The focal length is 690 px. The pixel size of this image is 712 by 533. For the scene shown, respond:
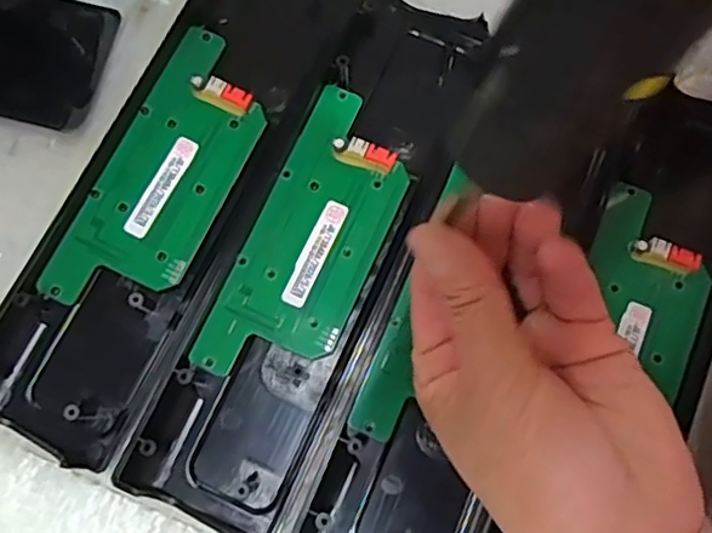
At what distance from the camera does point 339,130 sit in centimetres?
31.2

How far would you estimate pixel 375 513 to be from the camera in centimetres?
28.7

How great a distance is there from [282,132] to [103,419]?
0.483 ft

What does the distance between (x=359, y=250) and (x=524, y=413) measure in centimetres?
12.6

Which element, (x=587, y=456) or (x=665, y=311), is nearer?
(x=587, y=456)

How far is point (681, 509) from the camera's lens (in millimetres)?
195

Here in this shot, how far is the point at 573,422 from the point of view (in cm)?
19.8

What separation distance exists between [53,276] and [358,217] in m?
0.13

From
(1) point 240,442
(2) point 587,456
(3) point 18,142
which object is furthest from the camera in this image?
(3) point 18,142

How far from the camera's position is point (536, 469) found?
192mm

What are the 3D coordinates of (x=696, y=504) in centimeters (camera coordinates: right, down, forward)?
(9.7, 6.8, 19.6)

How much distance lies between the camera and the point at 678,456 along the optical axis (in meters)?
0.20

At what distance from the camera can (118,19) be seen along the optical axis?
319mm

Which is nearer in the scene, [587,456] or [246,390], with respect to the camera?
[587,456]

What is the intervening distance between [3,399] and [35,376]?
1.5 centimetres

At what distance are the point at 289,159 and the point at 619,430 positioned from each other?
18.0 centimetres

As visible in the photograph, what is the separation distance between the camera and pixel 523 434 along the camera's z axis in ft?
0.63

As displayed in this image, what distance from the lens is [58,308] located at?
0.30m

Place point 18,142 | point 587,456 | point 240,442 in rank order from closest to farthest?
point 587,456
point 240,442
point 18,142

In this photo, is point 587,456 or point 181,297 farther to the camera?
point 181,297

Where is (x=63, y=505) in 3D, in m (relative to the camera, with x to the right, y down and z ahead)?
(-0.122, 0.100, 0.291)

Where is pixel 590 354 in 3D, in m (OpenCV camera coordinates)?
(0.075, 0.028, 0.221)

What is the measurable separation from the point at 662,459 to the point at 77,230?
24.4 centimetres
